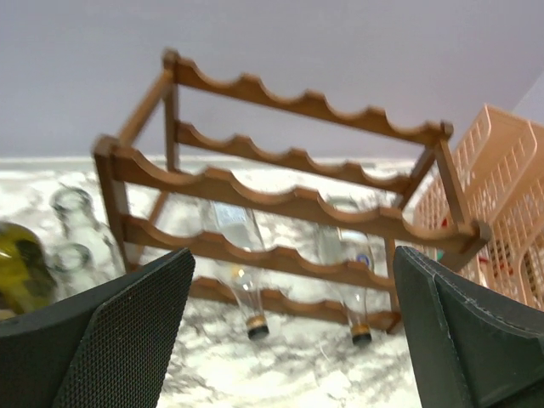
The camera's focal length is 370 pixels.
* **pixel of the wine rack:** (303, 205)
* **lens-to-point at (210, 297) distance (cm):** 57
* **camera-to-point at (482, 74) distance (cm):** 76
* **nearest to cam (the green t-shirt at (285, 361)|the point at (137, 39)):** not in frame
